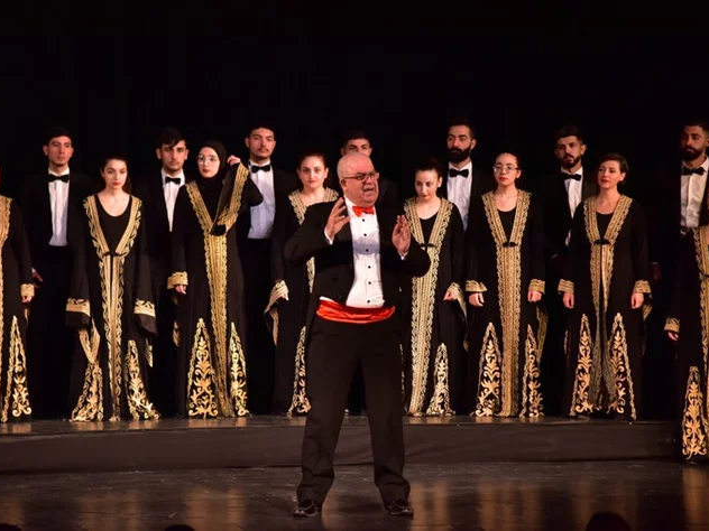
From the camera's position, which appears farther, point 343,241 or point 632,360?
point 632,360

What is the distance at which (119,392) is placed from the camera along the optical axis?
1342 cm

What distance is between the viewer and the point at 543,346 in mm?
13992

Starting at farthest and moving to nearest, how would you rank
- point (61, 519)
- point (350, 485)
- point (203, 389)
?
point (203, 389) > point (350, 485) > point (61, 519)

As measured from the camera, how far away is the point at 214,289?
13587mm

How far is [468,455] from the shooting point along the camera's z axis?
12647 millimetres

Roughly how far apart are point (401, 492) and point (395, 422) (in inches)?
10.5

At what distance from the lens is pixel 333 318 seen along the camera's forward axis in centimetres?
985

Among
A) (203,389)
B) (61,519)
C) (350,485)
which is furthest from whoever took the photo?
(203,389)

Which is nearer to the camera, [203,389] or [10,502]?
[10,502]

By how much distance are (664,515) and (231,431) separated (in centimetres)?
302

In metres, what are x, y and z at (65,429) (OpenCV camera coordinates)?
(-1.29, 0.73, 12.26)

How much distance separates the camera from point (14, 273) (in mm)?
13295

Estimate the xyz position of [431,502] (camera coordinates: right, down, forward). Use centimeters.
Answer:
(29, 89, 1035)

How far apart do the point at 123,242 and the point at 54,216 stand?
0.62 metres

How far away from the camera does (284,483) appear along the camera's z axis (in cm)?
1144

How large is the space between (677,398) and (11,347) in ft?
10.5

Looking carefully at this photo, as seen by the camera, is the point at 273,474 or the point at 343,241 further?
the point at 273,474

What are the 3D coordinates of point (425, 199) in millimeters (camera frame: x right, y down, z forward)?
(358, -330, 13812)

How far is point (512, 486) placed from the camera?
36.7 feet

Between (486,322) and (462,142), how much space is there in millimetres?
1007

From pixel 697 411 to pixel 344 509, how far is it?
2939mm

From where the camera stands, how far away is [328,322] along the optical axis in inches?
388
